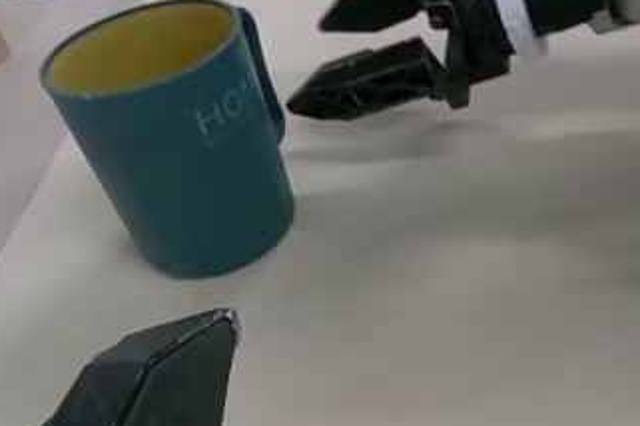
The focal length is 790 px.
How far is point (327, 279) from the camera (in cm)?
32.3
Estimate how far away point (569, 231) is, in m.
0.321
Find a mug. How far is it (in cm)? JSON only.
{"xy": [176, 134], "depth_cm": 28.4}
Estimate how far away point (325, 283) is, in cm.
32.2
